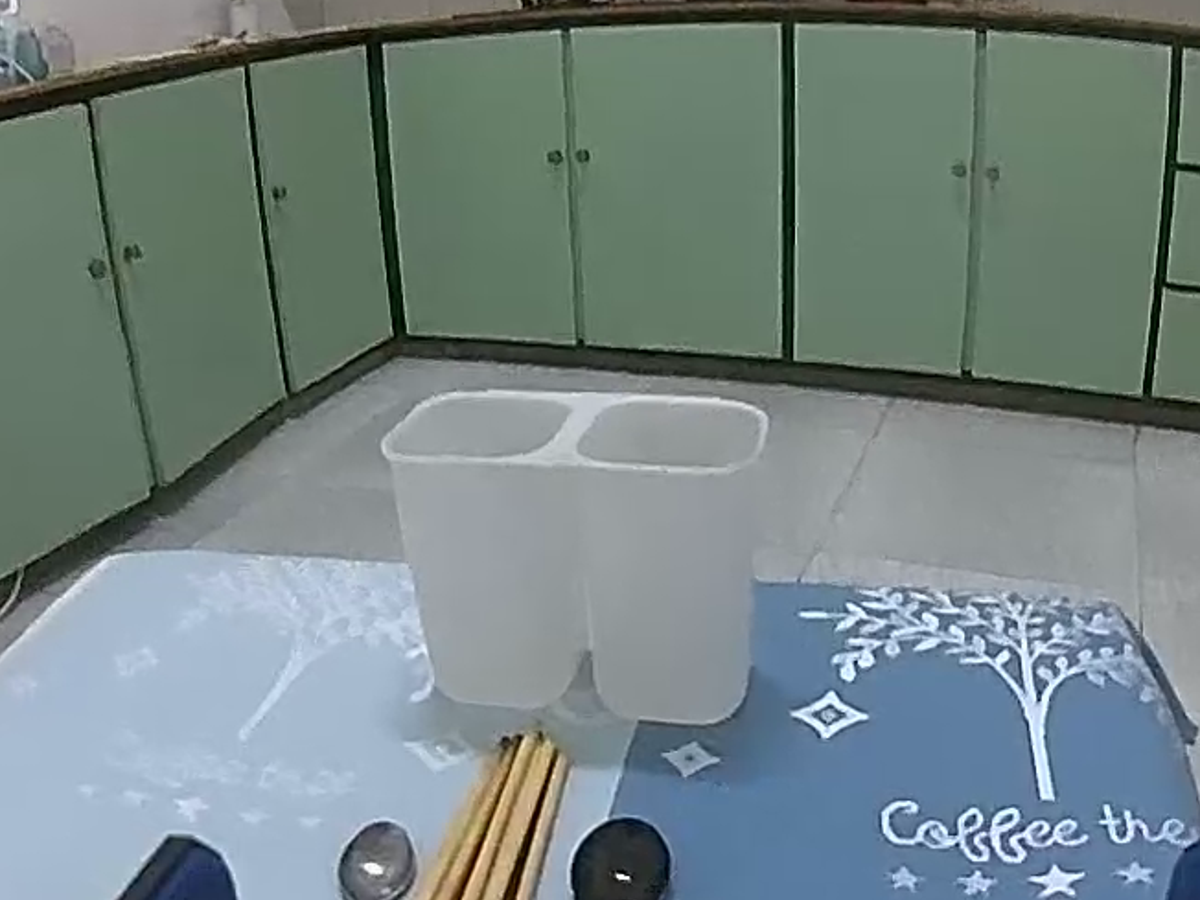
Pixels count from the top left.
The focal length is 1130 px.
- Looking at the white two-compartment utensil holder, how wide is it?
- Around 14.2 centimeters.
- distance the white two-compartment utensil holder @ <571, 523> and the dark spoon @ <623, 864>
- Around 13.5 centimeters.
